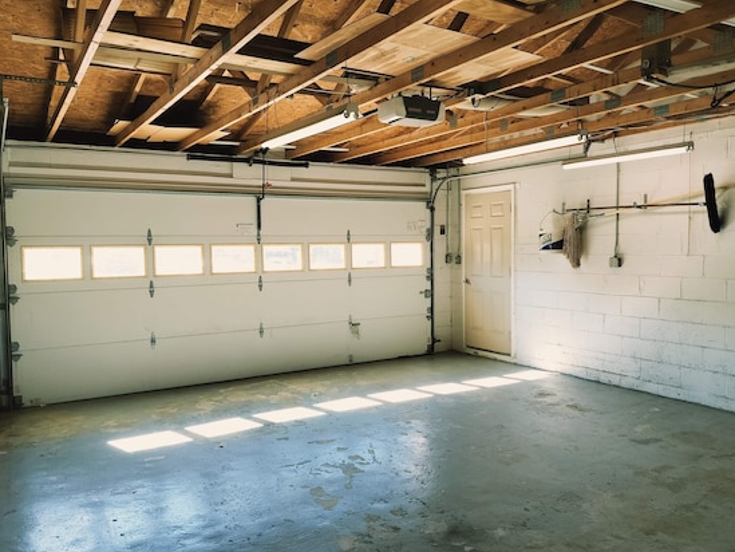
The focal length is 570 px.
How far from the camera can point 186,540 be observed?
2.92m

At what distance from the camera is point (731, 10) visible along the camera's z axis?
2.69 meters

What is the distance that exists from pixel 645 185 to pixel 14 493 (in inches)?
228

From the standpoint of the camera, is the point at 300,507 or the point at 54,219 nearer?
the point at 300,507

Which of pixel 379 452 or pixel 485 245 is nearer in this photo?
pixel 379 452

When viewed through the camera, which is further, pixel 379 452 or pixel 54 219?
pixel 54 219

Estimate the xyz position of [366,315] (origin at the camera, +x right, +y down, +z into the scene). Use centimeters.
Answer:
(-2, 50, 730)

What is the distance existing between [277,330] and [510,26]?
14.8 feet

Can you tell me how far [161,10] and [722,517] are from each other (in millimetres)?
4214

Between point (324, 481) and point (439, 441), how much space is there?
1.10 meters

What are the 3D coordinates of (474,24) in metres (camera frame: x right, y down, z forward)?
(0.72, -1.68, 3.85)

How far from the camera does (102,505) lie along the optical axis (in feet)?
10.9

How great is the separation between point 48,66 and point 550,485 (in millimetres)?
4466

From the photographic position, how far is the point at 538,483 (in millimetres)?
3600

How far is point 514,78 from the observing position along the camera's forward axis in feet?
12.6

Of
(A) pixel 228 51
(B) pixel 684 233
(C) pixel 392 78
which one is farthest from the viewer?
(B) pixel 684 233

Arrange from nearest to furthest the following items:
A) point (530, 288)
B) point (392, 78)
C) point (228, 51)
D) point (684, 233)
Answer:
1. point (228, 51)
2. point (392, 78)
3. point (684, 233)
4. point (530, 288)

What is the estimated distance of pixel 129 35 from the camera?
2900 mm

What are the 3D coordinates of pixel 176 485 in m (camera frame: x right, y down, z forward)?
(-1.21, 1.32, 3.59)

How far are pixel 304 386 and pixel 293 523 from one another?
3.01 metres

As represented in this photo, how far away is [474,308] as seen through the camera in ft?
25.2

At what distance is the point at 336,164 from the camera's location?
23.1 ft

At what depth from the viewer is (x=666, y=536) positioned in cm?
295
